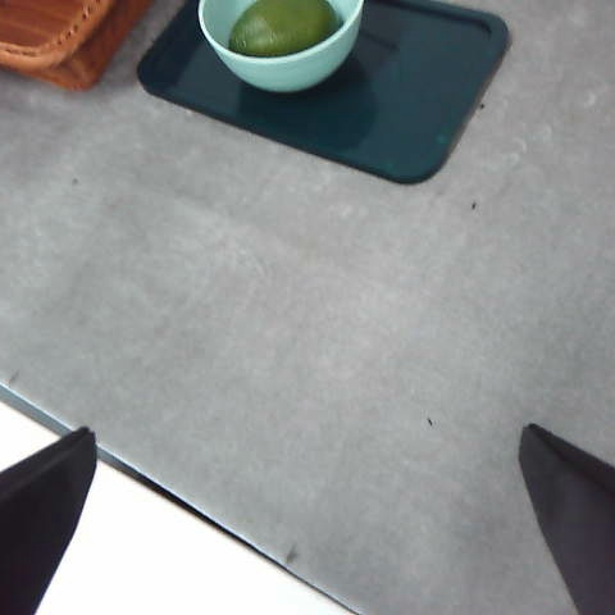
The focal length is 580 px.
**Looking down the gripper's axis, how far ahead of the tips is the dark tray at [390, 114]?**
Still 34.7 centimetres.

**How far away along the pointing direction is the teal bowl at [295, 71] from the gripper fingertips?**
Approximately 32.5 centimetres.

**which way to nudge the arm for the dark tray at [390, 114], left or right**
Right, as far as I can tell.

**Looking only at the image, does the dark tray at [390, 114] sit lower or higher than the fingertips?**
The dark tray at [390, 114] is higher in the image.

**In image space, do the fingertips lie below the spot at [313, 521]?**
No.

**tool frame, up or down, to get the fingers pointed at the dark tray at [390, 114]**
Shift up.

